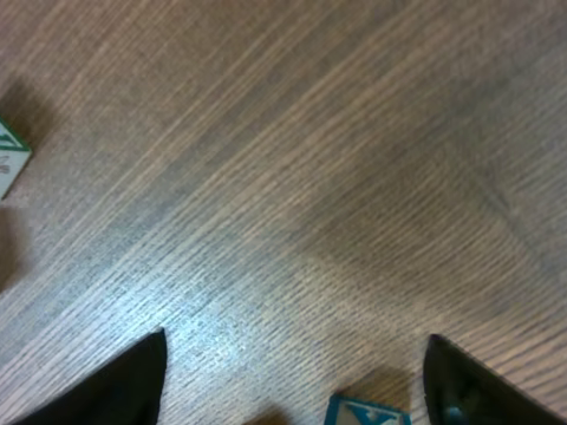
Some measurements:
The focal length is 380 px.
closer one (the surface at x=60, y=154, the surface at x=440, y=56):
The surface at x=440, y=56.
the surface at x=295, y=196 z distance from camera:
141 mm.
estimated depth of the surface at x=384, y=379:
139 mm.
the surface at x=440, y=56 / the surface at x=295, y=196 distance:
68 mm.
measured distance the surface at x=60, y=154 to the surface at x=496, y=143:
171 mm.
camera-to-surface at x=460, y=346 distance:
131 mm.
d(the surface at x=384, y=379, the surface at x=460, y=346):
30 mm.
